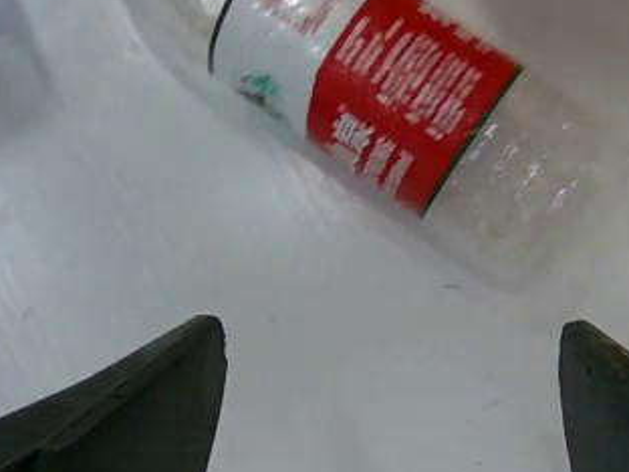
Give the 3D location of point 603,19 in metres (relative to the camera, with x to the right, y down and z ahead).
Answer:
(0.114, -0.085, 0.299)

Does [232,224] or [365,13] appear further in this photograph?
[232,224]

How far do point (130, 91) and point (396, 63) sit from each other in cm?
12.0

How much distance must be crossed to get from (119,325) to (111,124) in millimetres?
77

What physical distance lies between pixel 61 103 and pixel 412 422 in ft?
0.60

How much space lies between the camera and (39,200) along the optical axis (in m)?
0.32

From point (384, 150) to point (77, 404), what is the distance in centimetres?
16.5

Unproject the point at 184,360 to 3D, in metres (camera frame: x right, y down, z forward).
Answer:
(-0.020, 0.020, 0.129)

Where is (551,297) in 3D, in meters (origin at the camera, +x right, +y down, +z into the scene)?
(0.090, 0.023, 0.292)

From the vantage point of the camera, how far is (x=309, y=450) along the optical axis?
0.30 meters

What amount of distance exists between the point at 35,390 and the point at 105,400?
0.22 m

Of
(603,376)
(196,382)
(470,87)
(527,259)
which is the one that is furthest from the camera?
(527,259)

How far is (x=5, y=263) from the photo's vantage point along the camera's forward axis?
0.32 meters

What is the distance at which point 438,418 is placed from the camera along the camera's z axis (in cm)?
29.3

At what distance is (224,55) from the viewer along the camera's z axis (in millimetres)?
266

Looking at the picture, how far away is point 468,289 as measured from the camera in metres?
0.30

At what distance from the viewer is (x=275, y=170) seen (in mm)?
308

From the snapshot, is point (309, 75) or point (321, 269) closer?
point (309, 75)

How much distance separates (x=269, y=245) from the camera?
1.003 ft

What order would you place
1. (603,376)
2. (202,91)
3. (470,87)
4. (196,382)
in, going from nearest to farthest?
1. (603,376)
2. (196,382)
3. (470,87)
4. (202,91)

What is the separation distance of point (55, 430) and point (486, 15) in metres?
0.26

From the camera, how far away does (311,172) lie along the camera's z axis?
306 millimetres

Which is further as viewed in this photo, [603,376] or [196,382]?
[196,382]
